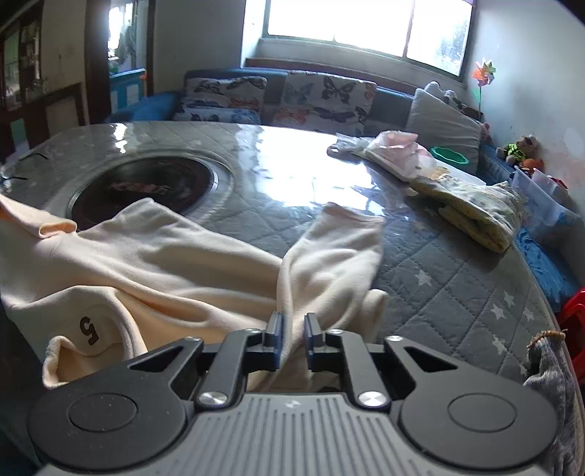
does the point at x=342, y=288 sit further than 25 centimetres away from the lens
No
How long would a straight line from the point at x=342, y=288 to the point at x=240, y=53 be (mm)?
Approx. 2130 millimetres
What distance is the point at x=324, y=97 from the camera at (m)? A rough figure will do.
Approx. 1.58 metres
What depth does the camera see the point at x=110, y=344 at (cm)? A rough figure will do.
Approx. 15 centimetres
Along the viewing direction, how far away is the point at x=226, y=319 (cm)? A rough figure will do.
Approx. 16 centimetres
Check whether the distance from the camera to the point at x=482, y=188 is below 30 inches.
Yes
